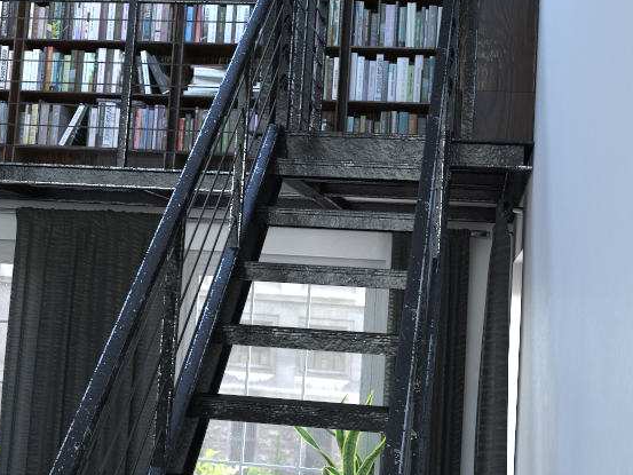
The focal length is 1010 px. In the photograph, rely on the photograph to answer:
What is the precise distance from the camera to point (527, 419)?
295cm

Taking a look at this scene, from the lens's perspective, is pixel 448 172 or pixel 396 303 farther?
pixel 396 303

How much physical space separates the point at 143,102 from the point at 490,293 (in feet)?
8.25

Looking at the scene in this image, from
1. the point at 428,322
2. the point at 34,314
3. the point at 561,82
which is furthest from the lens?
the point at 34,314

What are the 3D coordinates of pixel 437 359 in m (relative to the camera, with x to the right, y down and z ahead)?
(0.63, 0.63, 5.25)

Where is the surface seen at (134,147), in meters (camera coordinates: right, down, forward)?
(-0.97, -0.48, 5.42)

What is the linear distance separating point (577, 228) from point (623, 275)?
56cm

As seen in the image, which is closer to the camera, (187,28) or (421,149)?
(421,149)

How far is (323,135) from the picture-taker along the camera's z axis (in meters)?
3.34

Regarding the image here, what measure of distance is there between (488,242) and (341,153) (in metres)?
2.17

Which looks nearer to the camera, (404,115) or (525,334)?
(525,334)

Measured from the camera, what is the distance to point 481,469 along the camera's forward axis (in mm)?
3679

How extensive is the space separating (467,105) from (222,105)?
104 centimetres

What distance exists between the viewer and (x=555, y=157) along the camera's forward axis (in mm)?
2230

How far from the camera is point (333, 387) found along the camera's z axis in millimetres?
5549

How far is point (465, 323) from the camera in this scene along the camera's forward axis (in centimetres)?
526

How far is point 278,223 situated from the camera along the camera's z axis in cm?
307

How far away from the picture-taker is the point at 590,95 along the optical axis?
1525mm

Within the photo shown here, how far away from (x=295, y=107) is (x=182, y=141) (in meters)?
1.48

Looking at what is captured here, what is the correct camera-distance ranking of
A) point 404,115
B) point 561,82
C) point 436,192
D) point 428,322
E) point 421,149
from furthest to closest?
point 404,115
point 421,149
point 436,192
point 428,322
point 561,82

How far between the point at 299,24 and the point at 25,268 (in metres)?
2.44

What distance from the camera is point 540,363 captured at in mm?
2427

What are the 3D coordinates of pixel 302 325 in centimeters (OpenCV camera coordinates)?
(-7, 48, 560)
